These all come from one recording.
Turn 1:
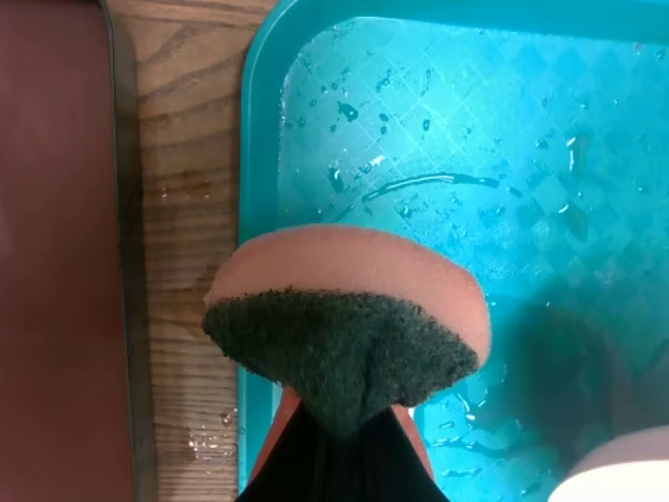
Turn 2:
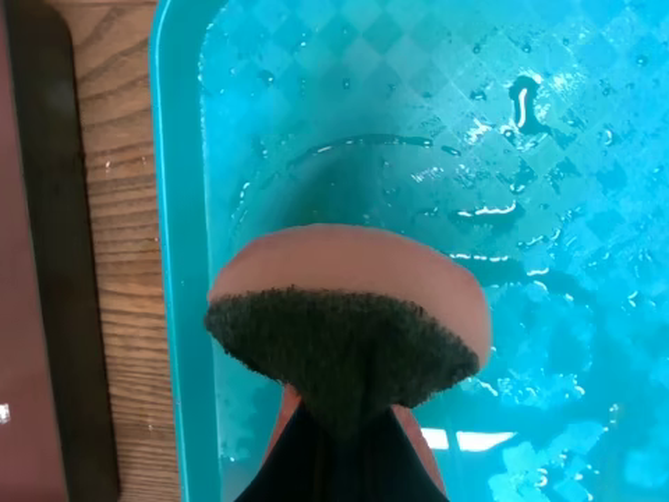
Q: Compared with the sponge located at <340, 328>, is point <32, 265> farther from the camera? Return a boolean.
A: true
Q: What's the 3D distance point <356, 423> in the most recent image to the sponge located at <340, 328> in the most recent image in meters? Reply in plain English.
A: Around 0.017 m.
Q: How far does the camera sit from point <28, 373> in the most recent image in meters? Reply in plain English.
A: Roughly 0.225 m.
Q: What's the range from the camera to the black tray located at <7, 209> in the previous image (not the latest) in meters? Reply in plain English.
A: Roughly 0.185 m.
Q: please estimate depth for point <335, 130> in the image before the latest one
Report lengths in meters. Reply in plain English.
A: Approximately 0.187 m.
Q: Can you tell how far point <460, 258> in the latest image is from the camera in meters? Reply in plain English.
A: Point <460, 258> in the latest image sits about 0.189 m away.
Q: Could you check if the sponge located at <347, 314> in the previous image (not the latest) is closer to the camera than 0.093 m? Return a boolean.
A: true
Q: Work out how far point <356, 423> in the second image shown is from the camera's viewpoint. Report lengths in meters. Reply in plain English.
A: 0.077 m.
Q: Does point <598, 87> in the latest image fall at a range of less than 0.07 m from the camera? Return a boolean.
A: false
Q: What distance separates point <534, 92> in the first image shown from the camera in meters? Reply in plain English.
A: It's roughly 0.189 m from the lens.
